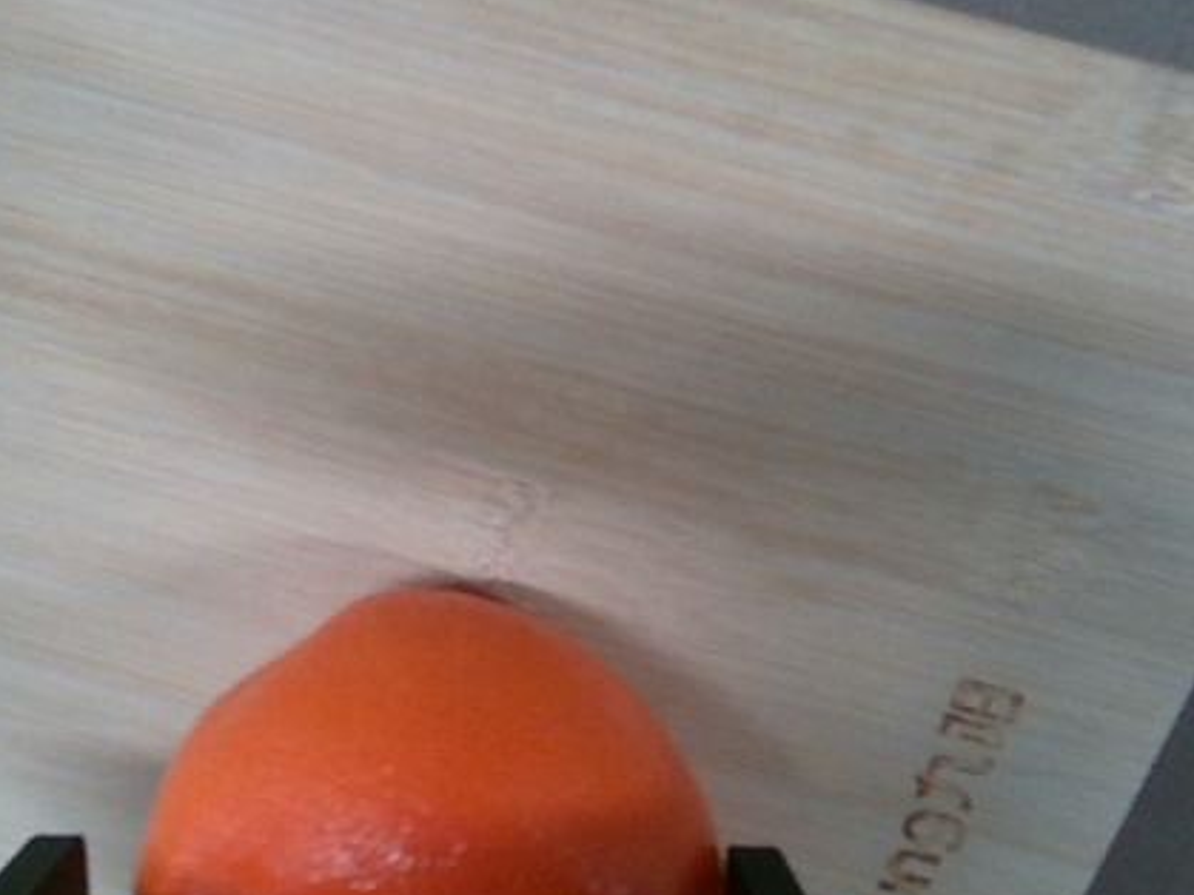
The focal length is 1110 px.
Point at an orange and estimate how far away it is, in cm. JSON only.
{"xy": [431, 865], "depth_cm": 12.2}
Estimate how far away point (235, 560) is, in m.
0.167
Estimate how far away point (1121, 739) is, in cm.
16.3
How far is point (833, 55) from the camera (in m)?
0.139
